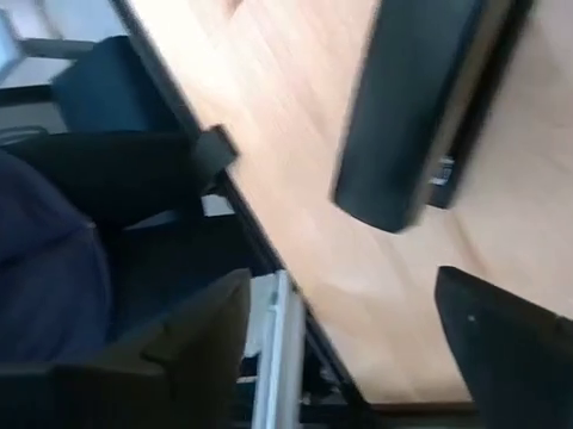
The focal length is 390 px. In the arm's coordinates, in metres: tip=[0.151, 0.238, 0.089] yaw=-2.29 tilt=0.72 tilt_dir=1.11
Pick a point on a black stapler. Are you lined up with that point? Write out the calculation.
Black stapler: pixel (423, 107)
Spot straight below the gripper: (406, 229)
Offset right in the image ~ -0.002 m
Offset up in the image ~ 0.041 m
Image right, in the arm's axes = (cos(yaw), sin(yaw)) = (cos(-2.29), sin(-2.29)) = (-0.659, -0.752)
Image up, in the arm's axes = (-sin(yaw), cos(yaw)) = (0.752, -0.659)
Move = offset right * image right + offset up * image up = -0.002 * (-0.659, -0.752) + 0.041 * (0.752, -0.659) = (0.032, -0.026) m
New position = tip + move = (0.151, 0.238) + (0.032, -0.026) = (0.183, 0.212) m
Length of the move = sqrt(0.032**2 + (-0.026)**2) = 0.041 m
Lined up (within 0.02 m)? 0.041 >= 0.02, so no
